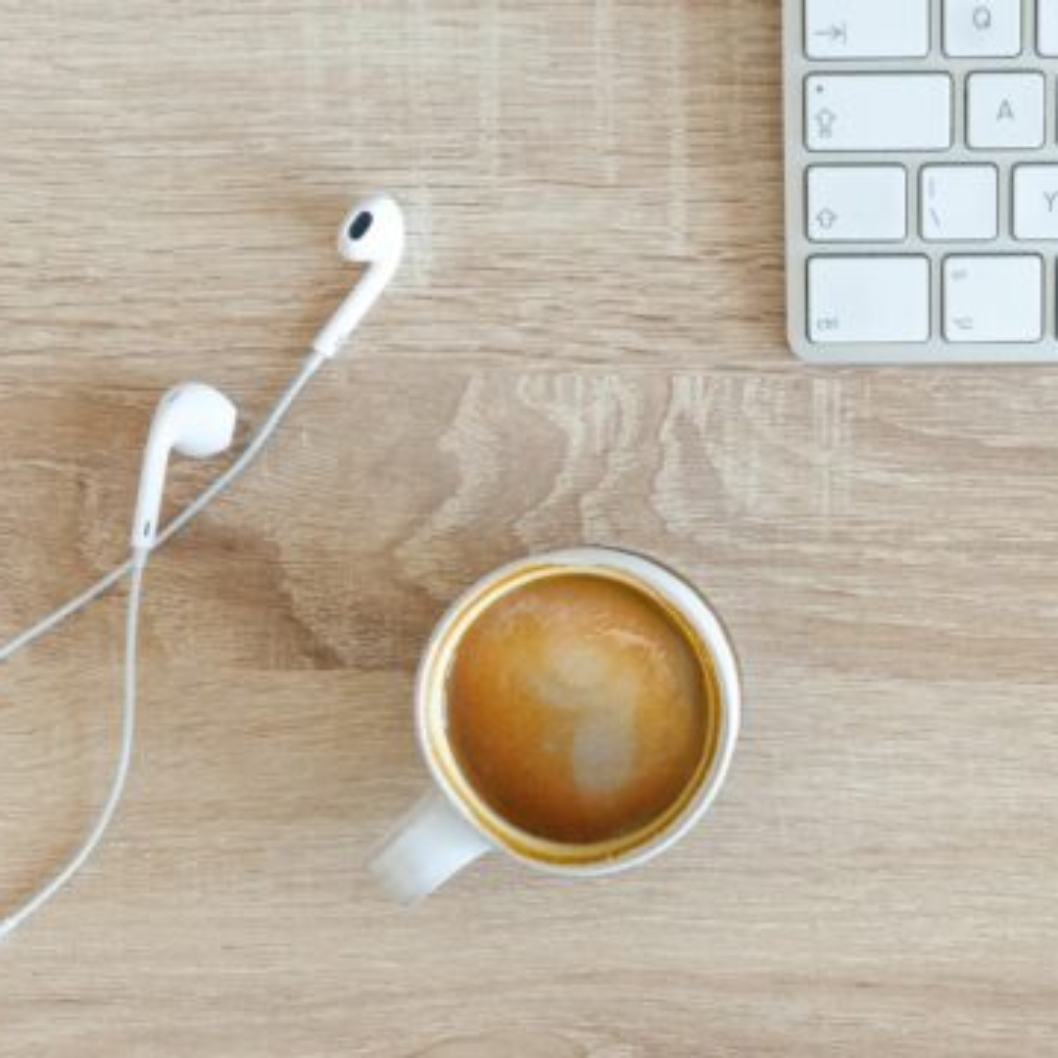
grip width for the white ceramic mug = 8.5 cm
the white earbud at pixel 377,260 tip-to-tip length = 3.4 cm
the white ceramic mug depth value = 53.6 cm
the white earbud at pixel 377,260 depth value = 54.4 cm
